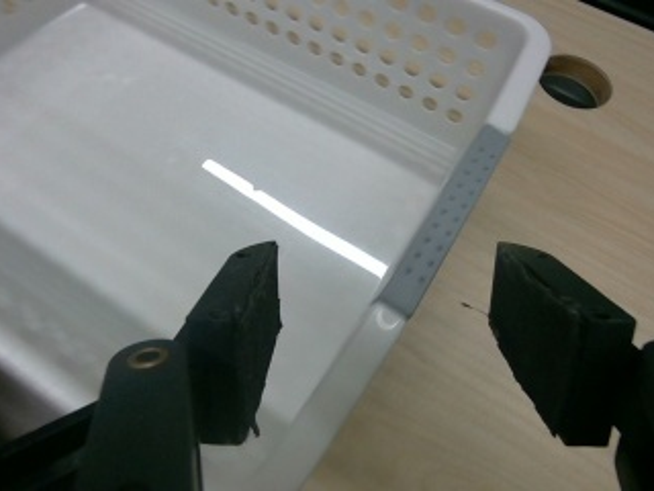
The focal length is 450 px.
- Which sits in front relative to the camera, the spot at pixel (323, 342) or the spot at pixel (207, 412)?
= spot at pixel (207, 412)
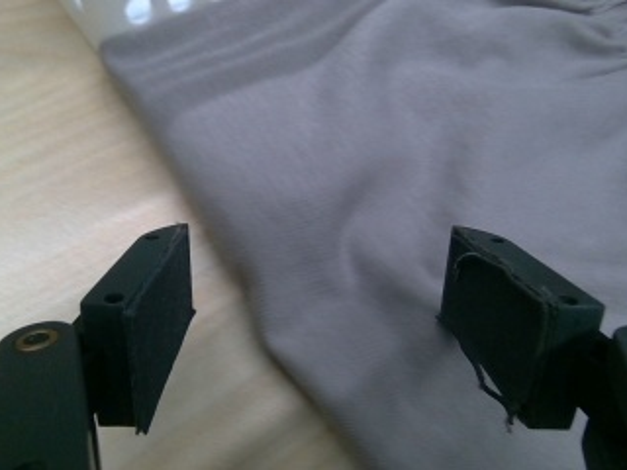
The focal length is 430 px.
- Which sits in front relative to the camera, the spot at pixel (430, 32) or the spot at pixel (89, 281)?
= spot at pixel (89, 281)
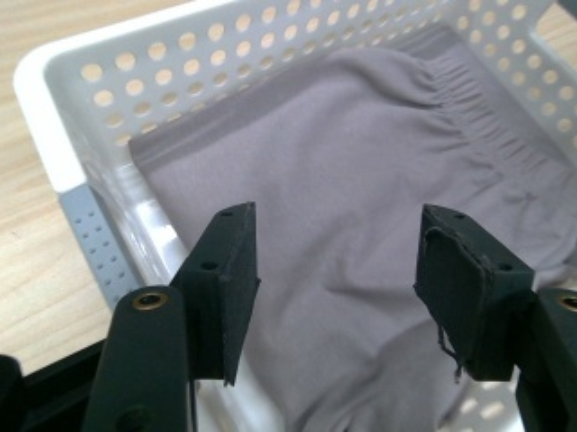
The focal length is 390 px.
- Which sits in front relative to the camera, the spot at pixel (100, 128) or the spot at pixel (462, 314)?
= spot at pixel (462, 314)
